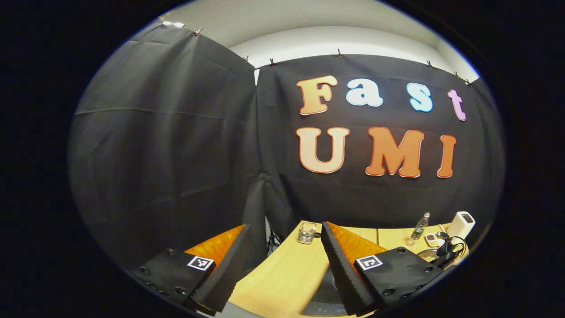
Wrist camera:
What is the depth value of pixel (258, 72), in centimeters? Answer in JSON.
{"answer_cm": 109.0}

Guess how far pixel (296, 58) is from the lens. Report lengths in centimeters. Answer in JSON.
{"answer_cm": 96.4}

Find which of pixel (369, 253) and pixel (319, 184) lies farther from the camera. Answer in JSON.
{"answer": "pixel (319, 184)"}

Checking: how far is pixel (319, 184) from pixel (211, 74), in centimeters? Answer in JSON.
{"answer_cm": 99.9}

